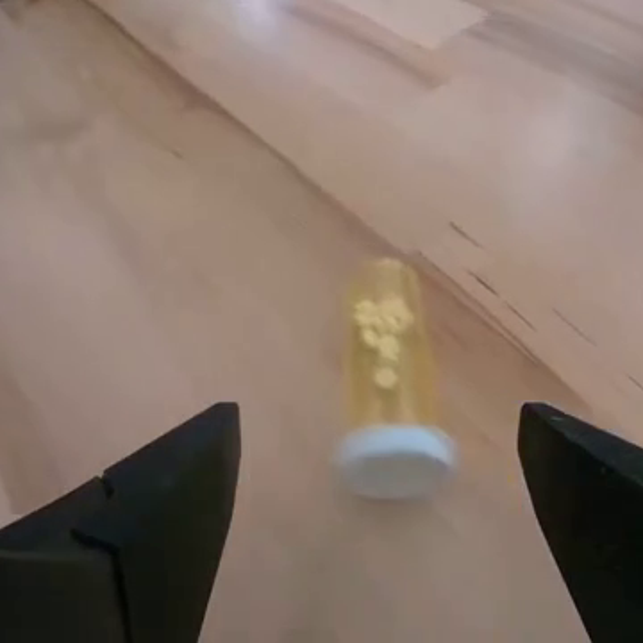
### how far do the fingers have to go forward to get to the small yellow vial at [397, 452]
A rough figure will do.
Something like 2 centimetres.

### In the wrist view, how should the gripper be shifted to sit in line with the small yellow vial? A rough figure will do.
1 centimetre right and 2 centimetres down should do it.

